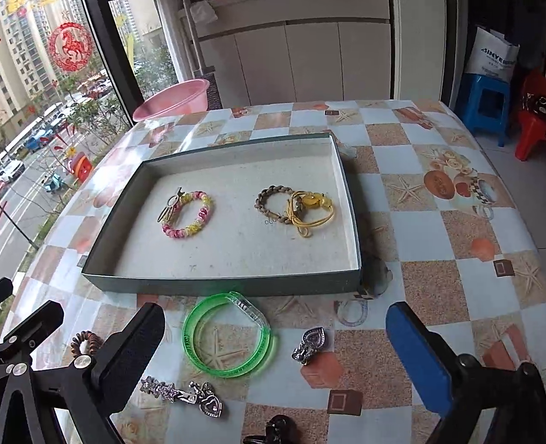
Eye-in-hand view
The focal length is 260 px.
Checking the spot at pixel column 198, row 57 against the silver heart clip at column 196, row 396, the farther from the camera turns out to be the spot at pixel column 198, row 57.
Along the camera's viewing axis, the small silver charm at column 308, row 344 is 18.8 centimetres out.
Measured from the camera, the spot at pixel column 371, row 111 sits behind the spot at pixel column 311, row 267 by 18.7 centimetres.
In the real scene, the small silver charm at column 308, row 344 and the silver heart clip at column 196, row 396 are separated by 9.9 centimetres, point to point.
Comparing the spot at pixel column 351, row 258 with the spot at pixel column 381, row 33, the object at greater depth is the spot at pixel column 381, row 33.
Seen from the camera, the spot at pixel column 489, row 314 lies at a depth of 16.7 centimetres.
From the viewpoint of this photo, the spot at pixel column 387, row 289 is 21.1 centimetres away.
